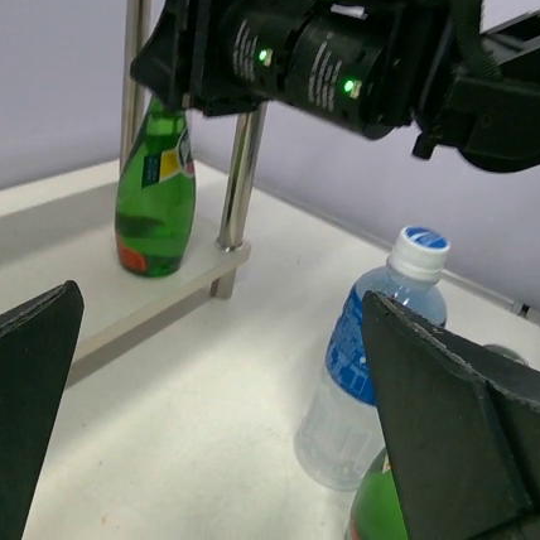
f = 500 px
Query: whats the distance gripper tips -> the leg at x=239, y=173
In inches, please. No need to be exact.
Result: 13 in
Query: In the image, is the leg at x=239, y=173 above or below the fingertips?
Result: above
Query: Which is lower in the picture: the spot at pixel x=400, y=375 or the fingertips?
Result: the spot at pixel x=400, y=375
